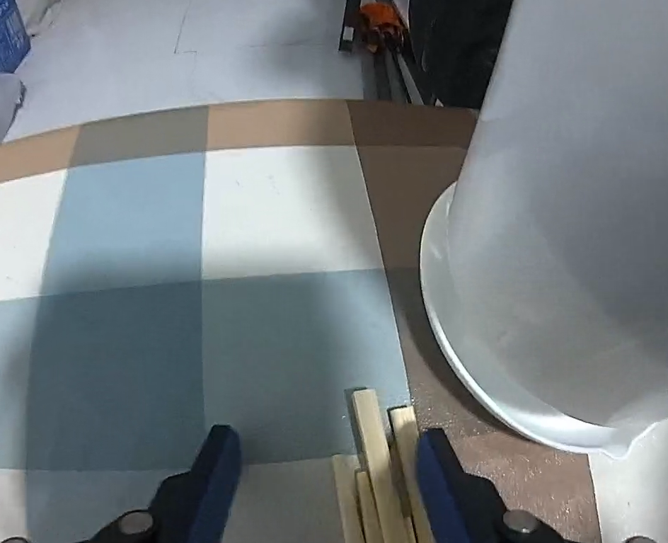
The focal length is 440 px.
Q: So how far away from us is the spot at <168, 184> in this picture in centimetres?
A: 16.2 centimetres
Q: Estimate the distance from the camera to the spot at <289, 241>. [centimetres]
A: 15.5 centimetres
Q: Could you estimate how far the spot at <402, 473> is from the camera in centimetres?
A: 11.7 centimetres
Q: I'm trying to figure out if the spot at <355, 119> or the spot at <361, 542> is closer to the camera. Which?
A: The spot at <361, 542>
